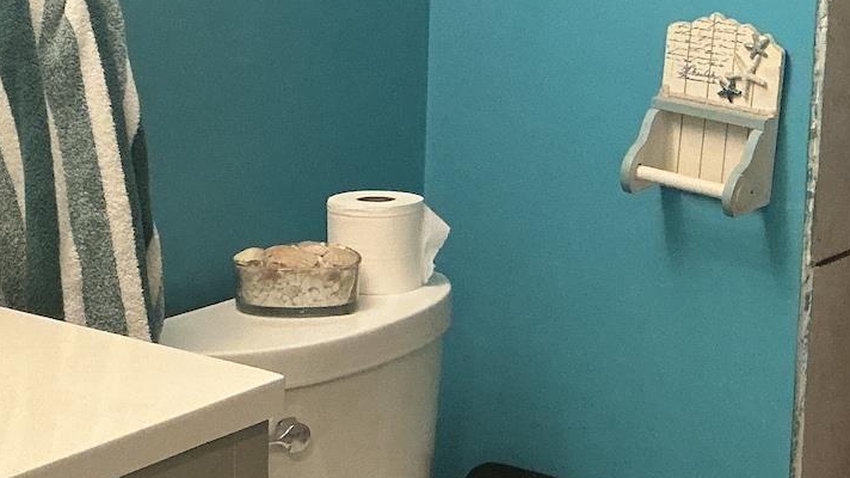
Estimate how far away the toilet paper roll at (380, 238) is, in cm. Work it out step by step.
Edge pixels: (326, 234), (448, 234)
Actual size ≈ 14.5 cm
Size in pixels = 448 - 326 = 122 px
Focal length ≈ 1980 px
Depth = focal length * actual size / size in pixels = 1980 * 14.5 / 122 = 235.3 cm
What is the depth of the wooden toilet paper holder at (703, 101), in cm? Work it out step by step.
Edge pixels: (733, 18), (690, 194)
Actual size ≈ 21.1 cm
Size in pixels = sqrt((733 - 690)^2 + (194 - 18)^2) = 181 px
Depth = focal length * actual size / size in pixels = 1980 * 21.1 / 181 = 230.8 cm
